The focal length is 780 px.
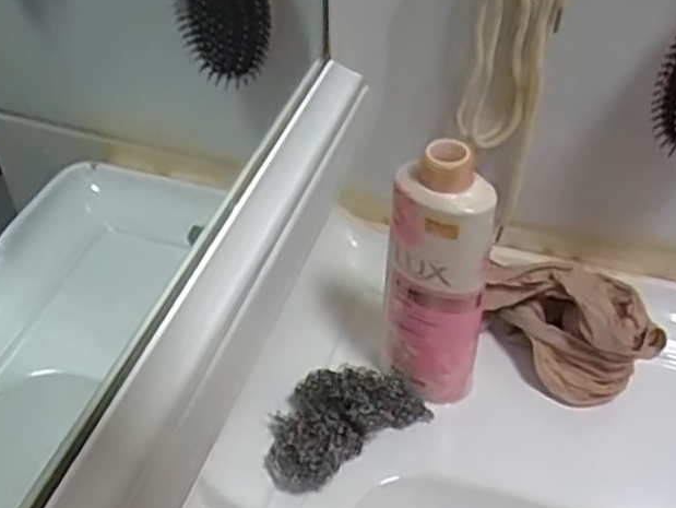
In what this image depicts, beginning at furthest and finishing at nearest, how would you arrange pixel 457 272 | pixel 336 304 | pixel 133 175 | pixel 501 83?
pixel 133 175, pixel 336 304, pixel 501 83, pixel 457 272

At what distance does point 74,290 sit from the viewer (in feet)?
2.048

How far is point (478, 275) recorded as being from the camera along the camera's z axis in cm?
48.6

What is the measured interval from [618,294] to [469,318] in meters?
0.127

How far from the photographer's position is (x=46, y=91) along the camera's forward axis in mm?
695

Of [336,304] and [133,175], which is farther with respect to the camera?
[133,175]

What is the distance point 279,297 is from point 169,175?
18.4 centimetres

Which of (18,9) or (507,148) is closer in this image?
(507,148)

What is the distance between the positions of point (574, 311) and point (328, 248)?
196 mm

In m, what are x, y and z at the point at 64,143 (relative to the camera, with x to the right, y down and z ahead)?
(-0.256, -0.103, 0.731)

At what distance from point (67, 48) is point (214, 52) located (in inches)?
6.99

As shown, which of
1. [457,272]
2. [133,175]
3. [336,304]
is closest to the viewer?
[457,272]

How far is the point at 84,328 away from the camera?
0.619 m

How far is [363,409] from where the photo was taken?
0.534 m

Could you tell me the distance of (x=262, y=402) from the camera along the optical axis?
24.90 inches

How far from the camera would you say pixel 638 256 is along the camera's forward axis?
0.613 m

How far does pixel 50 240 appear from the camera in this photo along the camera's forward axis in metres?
0.644

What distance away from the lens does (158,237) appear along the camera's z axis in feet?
2.207

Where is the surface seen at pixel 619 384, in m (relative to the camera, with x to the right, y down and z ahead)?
(0.196, 0.091, 0.550)

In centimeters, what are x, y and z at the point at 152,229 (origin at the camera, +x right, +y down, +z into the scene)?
(-16.1, -2.1, 67.6)

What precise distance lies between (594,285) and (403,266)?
152mm

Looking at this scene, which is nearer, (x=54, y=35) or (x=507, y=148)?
(x=507, y=148)
